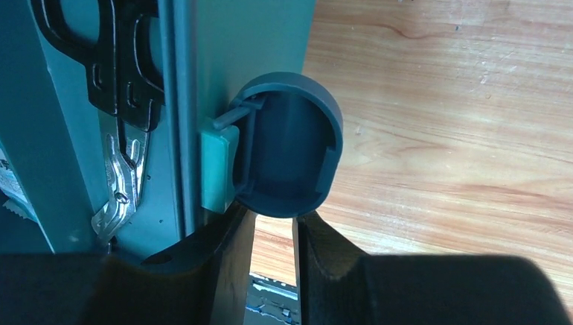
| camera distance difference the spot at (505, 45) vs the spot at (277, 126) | 5.0 cm |
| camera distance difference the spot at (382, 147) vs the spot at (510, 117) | 3.6 cm |
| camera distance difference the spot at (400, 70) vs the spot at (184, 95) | 9.5 cm |
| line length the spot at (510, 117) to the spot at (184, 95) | 17.1 cm |
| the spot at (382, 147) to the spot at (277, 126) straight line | 12.1 cm |
